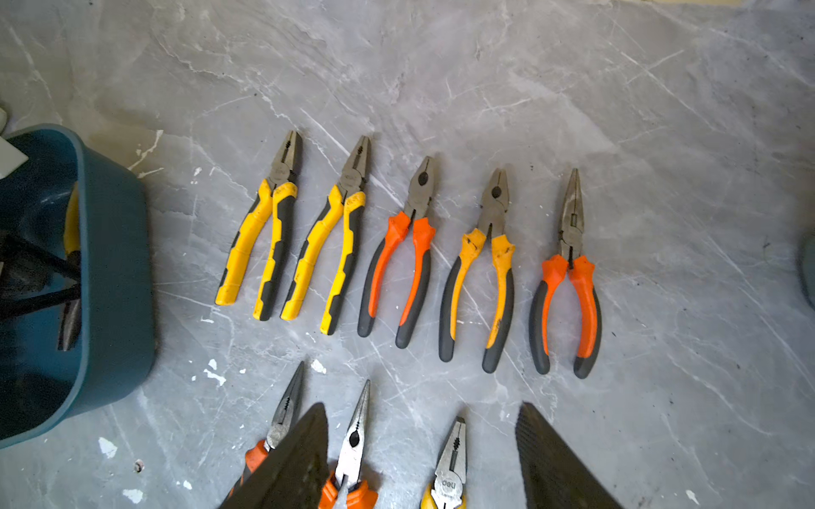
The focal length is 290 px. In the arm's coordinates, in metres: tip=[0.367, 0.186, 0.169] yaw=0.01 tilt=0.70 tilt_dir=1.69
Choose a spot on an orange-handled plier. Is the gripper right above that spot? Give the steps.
Orange-handled plier: pixel (355, 435)
Going straight down, the gripper lands at: (435, 363)
Gap right in the picture ≈ -0.066 m
Gap up in the picture ≈ -0.053 m
Picture right, in the arm's axes = (cos(yaw), sin(yaw)) = (cos(0.01), sin(0.01)) = (1.000, 0.010)
Picture up, in the arm's axes = (-sin(yaw), cos(yaw)) = (-0.010, 1.000)
Move = gap right × picture right + gap up × picture up = -0.066 × (1.000, 0.010) + (-0.053) × (-0.010, 1.000) = (-0.065, -0.054) m
Target = tip + move = (0.367, 0.186) + (-0.065, -0.054) = (0.302, 0.132) m
Length of the move = √((-0.065)² + (-0.054)²) = 0.085 m
Lined up (within 0.02 m)? 0.085 ≥ 0.02, so no
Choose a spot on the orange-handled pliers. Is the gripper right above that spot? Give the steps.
Orange-handled pliers: pixel (570, 260)
Going straight down, the gripper lands at: (435, 363)
Gap right in the picture ≈ 0.118 m
Gap up in the picture ≈ 0.081 m
Picture right, in the arm's axes = (cos(yaw), sin(yaw)) = (cos(0.01), sin(0.01)) = (1.000, 0.010)
Picture up, in the arm's axes = (-sin(yaw), cos(yaw)) = (-0.010, 1.000)
Move = gap right × picture right + gap up × picture up = 0.118 × (1.000, 0.010) + 0.081 × (-0.010, 1.000) = (0.117, 0.082) m
Target = tip + move = (0.367, 0.186) + (0.117, 0.082) = (0.484, 0.268) m
Length of the move = √(0.117² + 0.082²) = 0.143 m
Lined up (within 0.02 m)? 0.143 ≥ 0.02, so no
